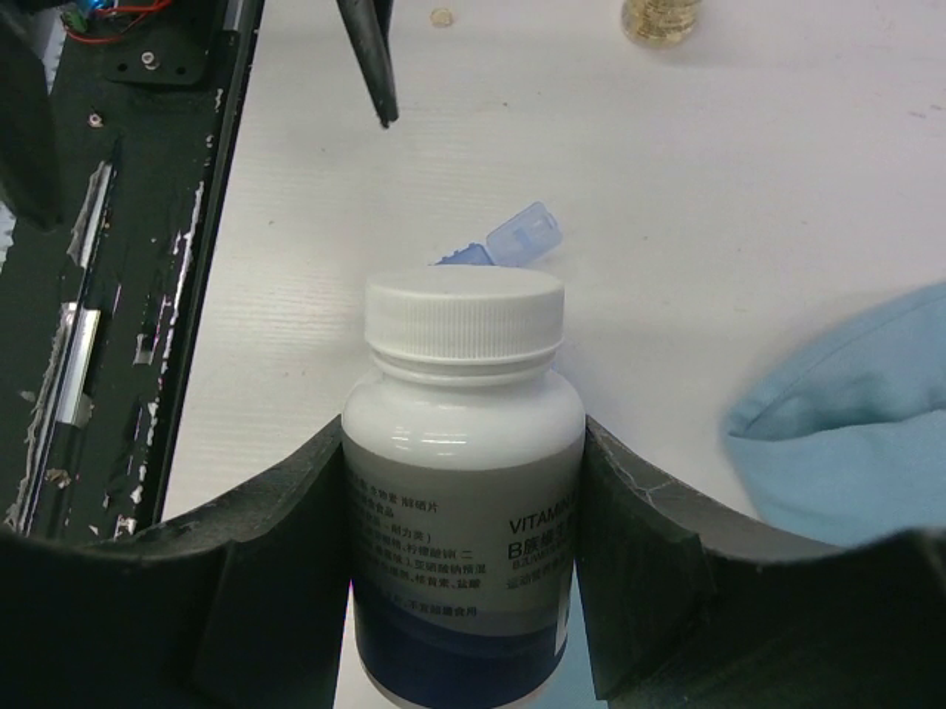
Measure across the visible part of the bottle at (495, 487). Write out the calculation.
Real size ≈ 4.4 cm
Edges: (348, 487), (577, 487)
Size in the image = 577 − 348 = 229 px
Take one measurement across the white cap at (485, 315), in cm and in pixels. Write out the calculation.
Real size ≈ 3.6 cm
Edges: (365, 315), (562, 315)
Size in the image = 562 − 365 = 197 px
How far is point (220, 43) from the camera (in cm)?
39.1
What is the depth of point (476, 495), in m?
0.098
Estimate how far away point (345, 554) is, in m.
0.118
